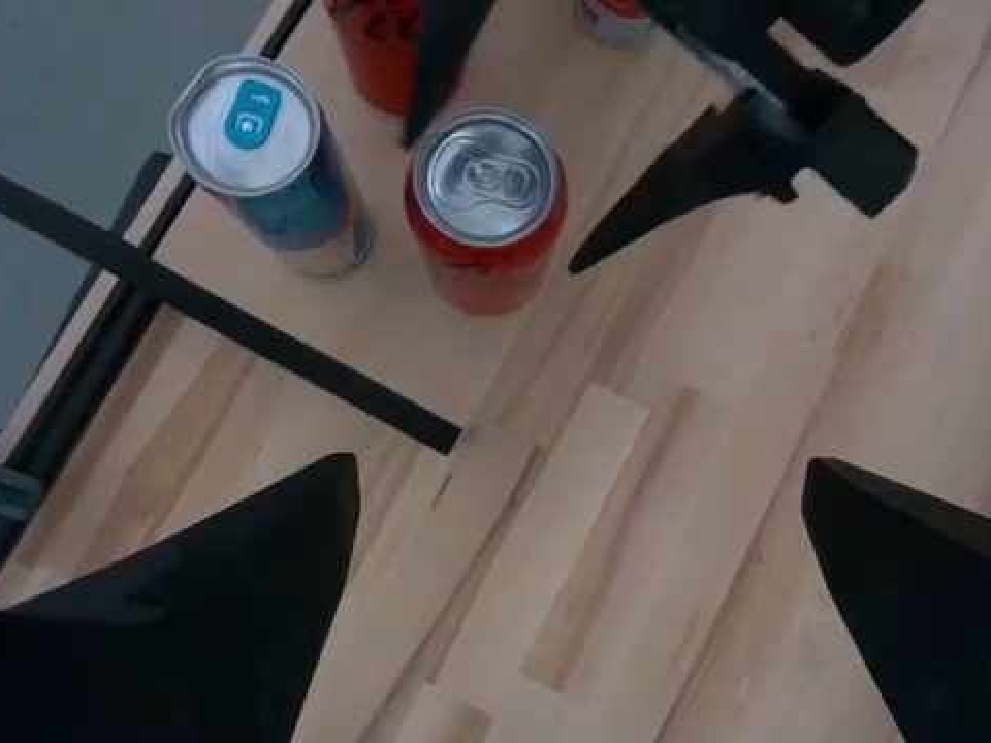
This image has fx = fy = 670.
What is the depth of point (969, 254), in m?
0.442
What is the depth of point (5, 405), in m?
1.187
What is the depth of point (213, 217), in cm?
36.2
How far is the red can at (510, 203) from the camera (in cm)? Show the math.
Actual size: about 6.0 cm
Endpoints: (418, 240), (564, 182)
Apparent size = sqrt((564 - 418)^2 + (240 - 182)^2) = 157 px
Depth = focal length * actual size / apparent size = 670 * 6.0 / 157 = 25.6 cm
